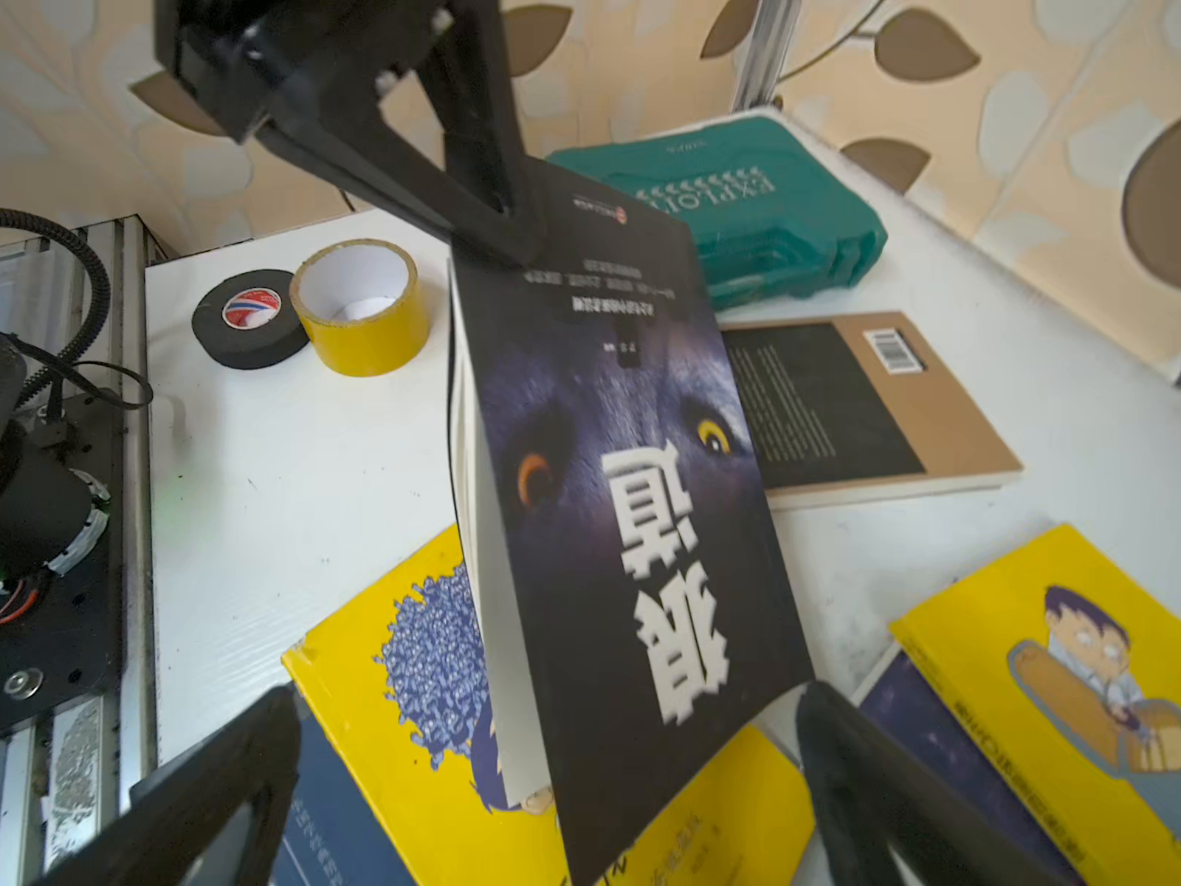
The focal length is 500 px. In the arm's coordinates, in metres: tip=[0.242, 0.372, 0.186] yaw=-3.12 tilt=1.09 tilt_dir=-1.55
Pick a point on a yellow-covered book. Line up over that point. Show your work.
Yellow-covered book: at (1091, 693)
Where the gripper would land: (540, 757)
Error right in the picture ≈ 0.257 m
Error up in the picture ≈ 0.032 m
Picture right, in the arm's axes = (cos(yaw), sin(yaw)) = (cos(-3.12), sin(-3.12)) = (-1.000, -0.022)
Picture up, in the arm's axes = (-sin(yaw), cos(yaw)) = (0.022, -1.000)
Move = error right × picture right + error up × picture up = 0.257 × (-1.000, -0.022) + 0.032 × (0.022, -1.000) = (-0.256, -0.038) m
New position = tip + move = (0.242, 0.372) + (-0.256, -0.038) = (-0.014, 0.334) m
Distance to move = √((-0.256)² + (-0.038)²) = 0.259 m
Lined up already (within 0.02 m)? 0.259 ≥ 0.02, so no
